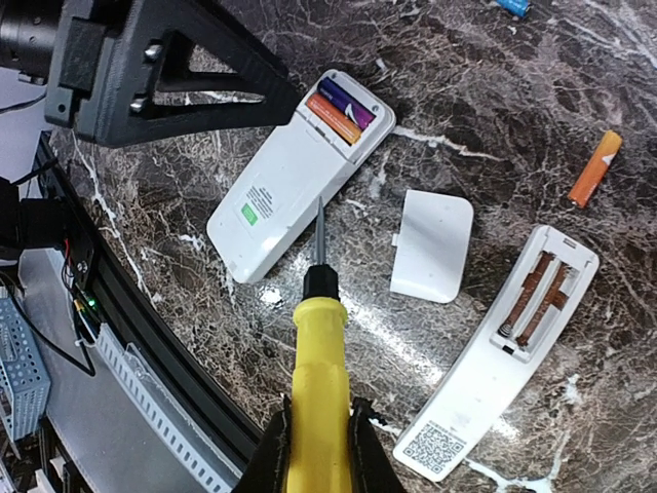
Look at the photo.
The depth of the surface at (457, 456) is 155 millimetres.
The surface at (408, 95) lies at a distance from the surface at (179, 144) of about 186 millimetres.
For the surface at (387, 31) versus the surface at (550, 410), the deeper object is the surface at (387, 31).
